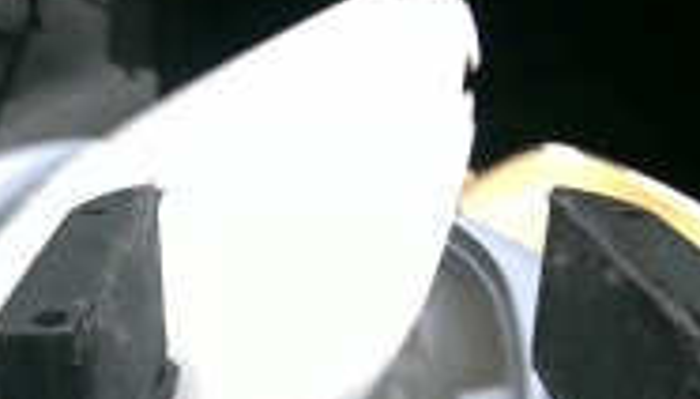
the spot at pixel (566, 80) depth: 1.27 meters.
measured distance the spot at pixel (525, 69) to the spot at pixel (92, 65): 1.33 meters.
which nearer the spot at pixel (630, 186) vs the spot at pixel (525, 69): The spot at pixel (630, 186).
